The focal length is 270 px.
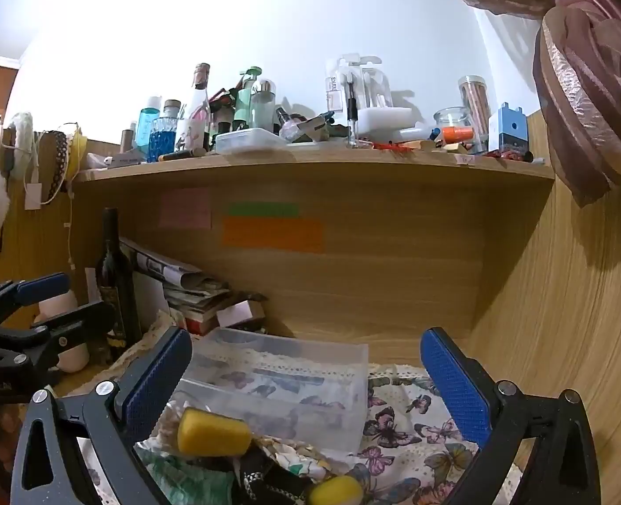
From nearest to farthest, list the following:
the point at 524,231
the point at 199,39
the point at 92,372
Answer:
the point at 524,231 → the point at 92,372 → the point at 199,39

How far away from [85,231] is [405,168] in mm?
584

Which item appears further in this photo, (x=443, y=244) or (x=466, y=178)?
(x=443, y=244)

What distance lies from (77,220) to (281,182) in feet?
1.406

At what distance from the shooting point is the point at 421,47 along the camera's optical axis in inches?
16.54

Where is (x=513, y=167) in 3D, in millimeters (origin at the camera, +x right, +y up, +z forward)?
(227, 95, 230)

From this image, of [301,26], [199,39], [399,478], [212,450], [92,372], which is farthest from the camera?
[199,39]

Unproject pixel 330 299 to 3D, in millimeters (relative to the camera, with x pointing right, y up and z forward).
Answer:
(40, -90, 521)

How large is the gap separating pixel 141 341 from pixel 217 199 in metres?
0.323

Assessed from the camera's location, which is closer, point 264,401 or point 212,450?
point 212,450

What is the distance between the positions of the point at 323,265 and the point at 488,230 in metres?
0.326

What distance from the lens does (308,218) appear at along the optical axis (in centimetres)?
50.7

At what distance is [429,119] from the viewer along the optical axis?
1.478ft

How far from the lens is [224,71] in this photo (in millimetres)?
509

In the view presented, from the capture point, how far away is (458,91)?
16.66 inches

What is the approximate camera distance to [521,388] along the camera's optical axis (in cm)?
24.6

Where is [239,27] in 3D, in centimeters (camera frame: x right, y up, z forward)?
(-17.3, 55.7, 48.6)

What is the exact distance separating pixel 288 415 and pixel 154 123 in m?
0.460

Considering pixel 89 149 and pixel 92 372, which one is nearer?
pixel 92 372

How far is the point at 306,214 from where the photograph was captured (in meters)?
0.506

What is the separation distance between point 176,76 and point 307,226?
20.84 inches

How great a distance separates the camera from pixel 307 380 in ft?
1.373

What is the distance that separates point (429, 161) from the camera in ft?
0.825
